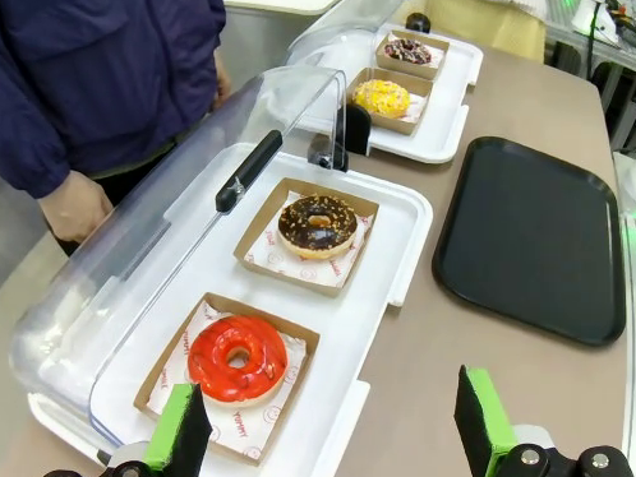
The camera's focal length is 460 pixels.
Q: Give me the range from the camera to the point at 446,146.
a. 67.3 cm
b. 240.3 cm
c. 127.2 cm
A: a. 67.3 cm
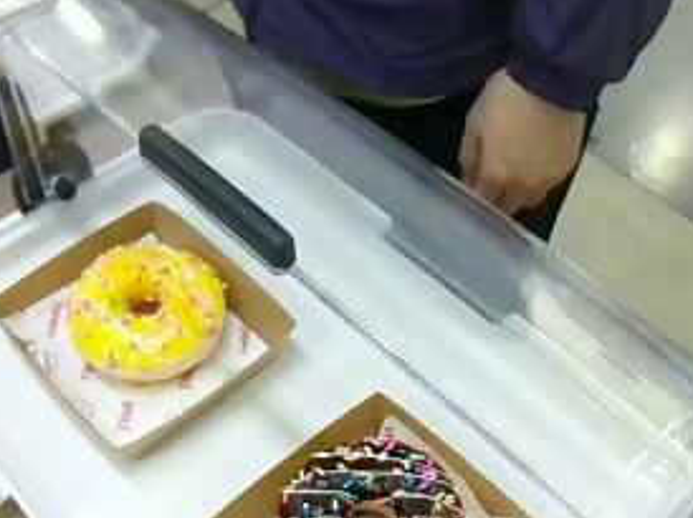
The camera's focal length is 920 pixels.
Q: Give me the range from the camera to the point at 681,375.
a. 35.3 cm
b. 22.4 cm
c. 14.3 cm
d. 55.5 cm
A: a. 35.3 cm
